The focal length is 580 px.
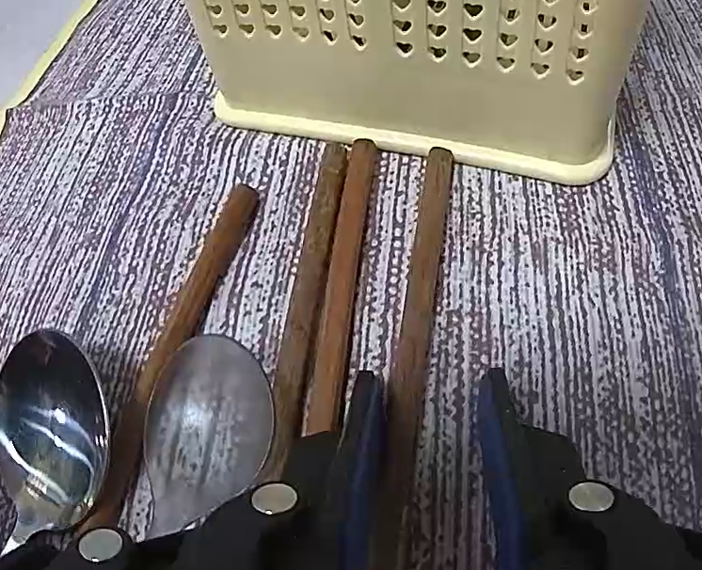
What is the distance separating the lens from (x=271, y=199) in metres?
0.168

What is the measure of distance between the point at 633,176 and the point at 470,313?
6.9 cm

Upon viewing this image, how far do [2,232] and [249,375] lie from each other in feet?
0.395

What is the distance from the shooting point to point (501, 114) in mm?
149

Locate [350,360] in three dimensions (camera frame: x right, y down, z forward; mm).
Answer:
(0, 18, 138)

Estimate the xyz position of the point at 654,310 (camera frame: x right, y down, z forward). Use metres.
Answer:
(0.077, 0.008, 0.133)

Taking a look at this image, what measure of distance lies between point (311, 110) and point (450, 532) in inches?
4.97

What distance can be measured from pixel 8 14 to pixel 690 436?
380 mm

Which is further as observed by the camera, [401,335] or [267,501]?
[401,335]

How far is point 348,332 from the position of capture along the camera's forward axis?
0.140 metres

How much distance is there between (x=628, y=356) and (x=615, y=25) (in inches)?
3.11

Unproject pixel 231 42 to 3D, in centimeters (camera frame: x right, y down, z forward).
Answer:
(-3.8, -7.1, 16.0)

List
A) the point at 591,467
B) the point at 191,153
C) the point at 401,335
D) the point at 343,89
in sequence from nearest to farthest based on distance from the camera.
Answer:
the point at 591,467
the point at 401,335
the point at 343,89
the point at 191,153

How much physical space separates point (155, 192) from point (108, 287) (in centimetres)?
3.6

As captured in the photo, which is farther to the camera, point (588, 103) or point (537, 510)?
point (588, 103)

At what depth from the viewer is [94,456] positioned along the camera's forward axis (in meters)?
0.118

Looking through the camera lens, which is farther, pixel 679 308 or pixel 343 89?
pixel 343 89

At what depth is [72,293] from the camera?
0.159 metres

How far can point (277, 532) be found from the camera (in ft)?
0.251

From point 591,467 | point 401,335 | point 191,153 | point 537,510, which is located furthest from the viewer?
point 191,153

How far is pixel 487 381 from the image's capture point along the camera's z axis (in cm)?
11.7

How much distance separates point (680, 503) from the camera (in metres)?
0.107

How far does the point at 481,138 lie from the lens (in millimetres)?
159
